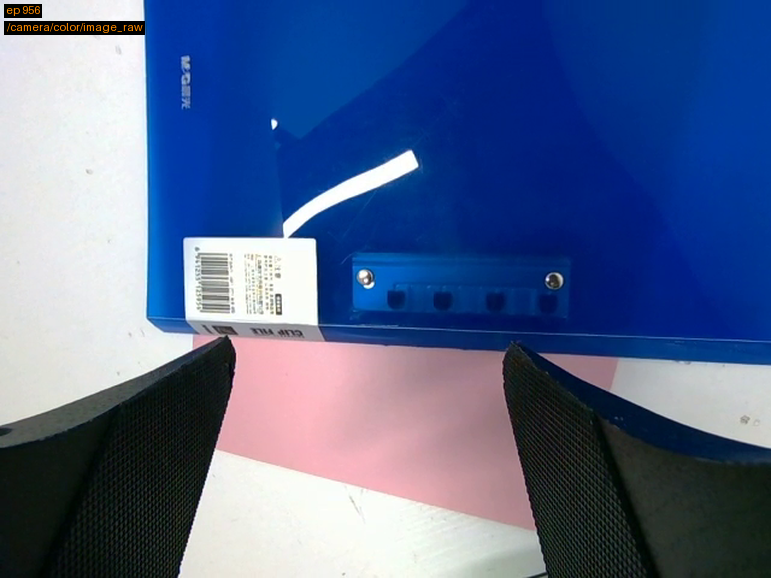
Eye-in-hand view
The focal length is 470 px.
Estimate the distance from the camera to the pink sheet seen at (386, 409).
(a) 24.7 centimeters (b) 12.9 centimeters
(a)
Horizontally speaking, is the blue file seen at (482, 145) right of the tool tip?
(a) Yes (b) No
(a)
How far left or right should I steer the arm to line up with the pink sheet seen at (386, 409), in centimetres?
Right 0.7 centimeters.
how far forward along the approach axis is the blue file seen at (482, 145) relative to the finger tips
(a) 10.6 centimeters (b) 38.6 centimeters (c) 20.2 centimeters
(a)
